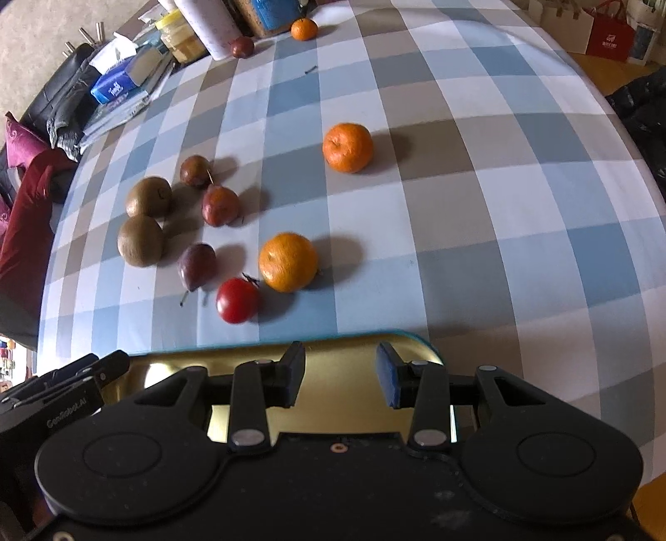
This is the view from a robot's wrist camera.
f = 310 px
toward the tangerine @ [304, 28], the camera-relative depth direction for the orange @ [287, 260]: farther
In this shot, the vertical image direction of the tray @ [341, 397] with respect to the tangerine is down.
Vertical direction in the photo, the orange @ [287, 260] to the tray @ [341, 397]: down.
Along the camera's depth axis, the tangerine relative to the tray @ [341, 397] is farther.
